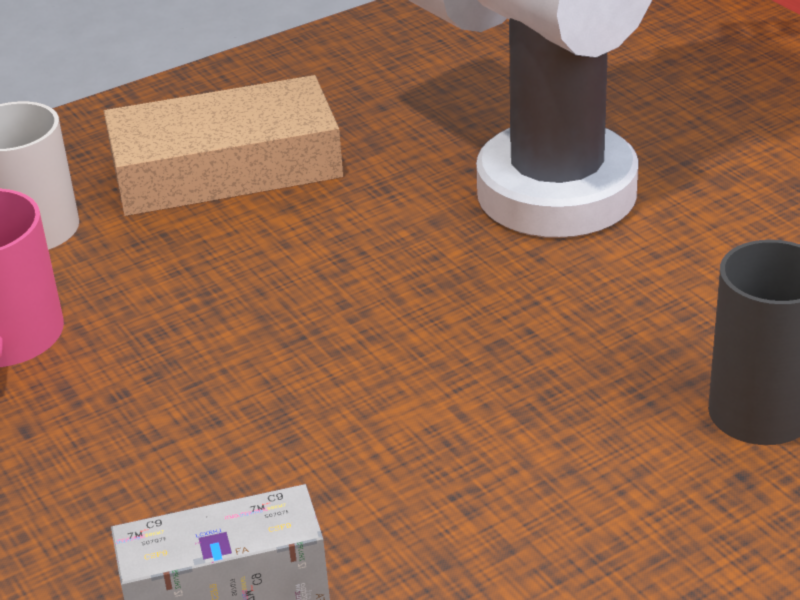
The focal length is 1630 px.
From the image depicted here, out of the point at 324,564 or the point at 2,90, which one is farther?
the point at 2,90

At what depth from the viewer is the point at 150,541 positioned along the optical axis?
75.1 centimetres

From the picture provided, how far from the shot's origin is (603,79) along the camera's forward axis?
118.4 centimetres

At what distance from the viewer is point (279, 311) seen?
3.808 feet

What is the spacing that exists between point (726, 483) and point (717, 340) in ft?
0.289

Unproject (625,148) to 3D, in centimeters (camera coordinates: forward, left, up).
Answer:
(124.7, -17.3, 11.6)

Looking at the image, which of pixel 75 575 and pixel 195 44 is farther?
pixel 195 44

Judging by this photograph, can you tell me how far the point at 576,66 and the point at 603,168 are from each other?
10.0cm

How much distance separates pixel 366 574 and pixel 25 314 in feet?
1.057

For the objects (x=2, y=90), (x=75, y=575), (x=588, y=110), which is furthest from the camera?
(x=2, y=90)

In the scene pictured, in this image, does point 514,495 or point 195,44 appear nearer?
point 514,495

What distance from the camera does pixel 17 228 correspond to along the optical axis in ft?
3.769

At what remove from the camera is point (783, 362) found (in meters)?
0.983

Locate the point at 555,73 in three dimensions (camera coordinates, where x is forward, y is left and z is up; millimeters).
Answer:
(1158, -111, 161)

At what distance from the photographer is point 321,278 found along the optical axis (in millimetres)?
1190

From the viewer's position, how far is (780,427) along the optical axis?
3.330 feet

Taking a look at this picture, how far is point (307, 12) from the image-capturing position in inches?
119.10

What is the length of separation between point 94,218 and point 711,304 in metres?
0.479

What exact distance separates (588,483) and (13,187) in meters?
0.488

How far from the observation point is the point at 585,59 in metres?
1.156

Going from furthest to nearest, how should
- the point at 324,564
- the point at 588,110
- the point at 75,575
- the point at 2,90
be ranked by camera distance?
1. the point at 2,90
2. the point at 588,110
3. the point at 75,575
4. the point at 324,564

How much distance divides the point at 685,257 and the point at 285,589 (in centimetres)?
52.9

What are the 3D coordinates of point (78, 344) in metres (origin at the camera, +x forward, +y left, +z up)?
(1.141, 0.226, -0.031)
